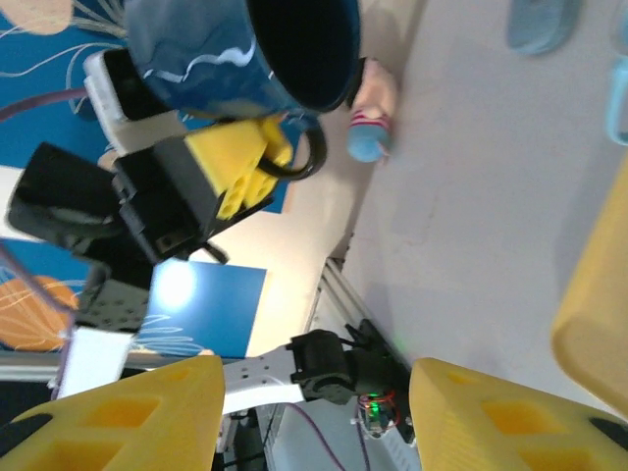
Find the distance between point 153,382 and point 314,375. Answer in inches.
17.1 in.
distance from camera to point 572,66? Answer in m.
0.366 m.
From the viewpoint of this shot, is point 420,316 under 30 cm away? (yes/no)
No.
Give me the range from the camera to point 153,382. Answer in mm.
75 mm.
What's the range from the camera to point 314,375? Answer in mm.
483 mm.
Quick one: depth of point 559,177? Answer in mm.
362 mm.
